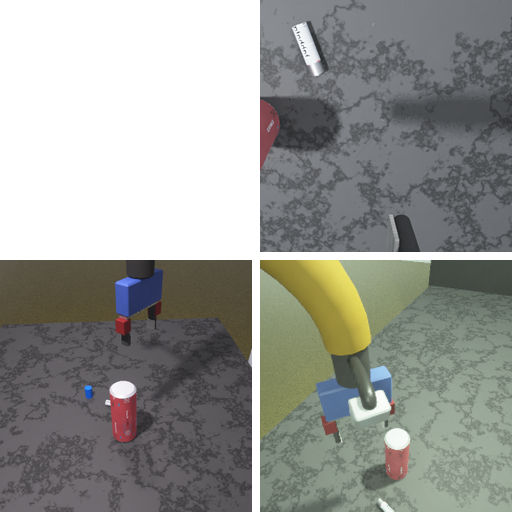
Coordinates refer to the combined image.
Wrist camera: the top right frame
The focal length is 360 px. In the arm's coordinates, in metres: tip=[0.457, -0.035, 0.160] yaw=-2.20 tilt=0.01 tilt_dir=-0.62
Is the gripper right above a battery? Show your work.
Battery: at (308, 49)
Going straight down, the gripper lands at: (325, 108)
Error right in the picture ≈ -0.016 m
Error up in the picture ≈ 0.061 m
Picture right, in the arm's axes = (cos(yaw), sin(yaw)) = (cos(-2.20), sin(-2.20)) = (-0.589, -0.808)
Picture up, in the arm's axes = (-sin(yaw), cos(yaw)) = (0.808, -0.589)
Move = error right × picture right + error up × picture up = -0.016 × (-0.589, -0.808) + 0.061 × (0.808, -0.589) = (0.059, -0.023) m
Goal = tip + move = (0.457, -0.035) + (0.059, -0.023) = (0.516, -0.058) m
Distance to move = √(0.059² + (-0.023)²) = 0.063 m
Lined up (within 0.02 m)? 0.063 ≥ 0.02, so no
